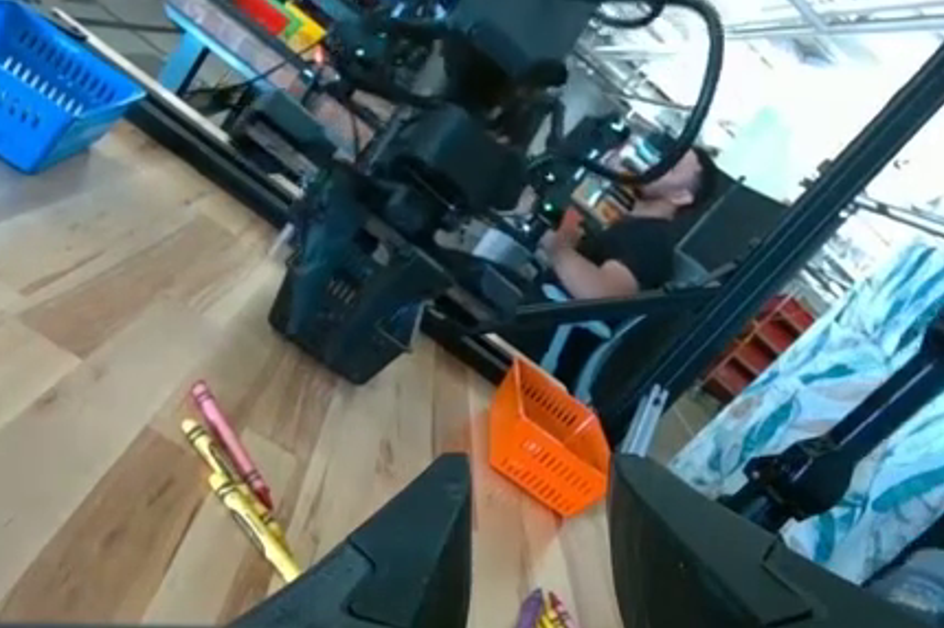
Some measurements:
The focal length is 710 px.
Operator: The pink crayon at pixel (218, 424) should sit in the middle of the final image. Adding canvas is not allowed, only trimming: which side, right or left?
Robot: right
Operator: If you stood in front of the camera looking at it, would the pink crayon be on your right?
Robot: yes
